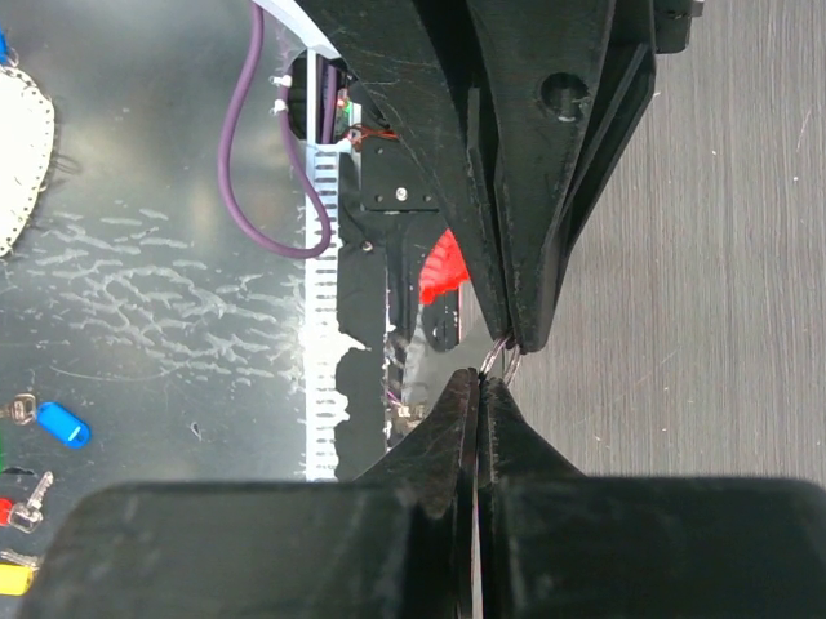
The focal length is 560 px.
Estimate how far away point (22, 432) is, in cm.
46.5
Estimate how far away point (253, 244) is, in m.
0.47
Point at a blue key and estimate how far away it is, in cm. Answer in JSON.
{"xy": [65, 426], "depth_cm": 46.0}
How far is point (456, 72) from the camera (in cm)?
9.5
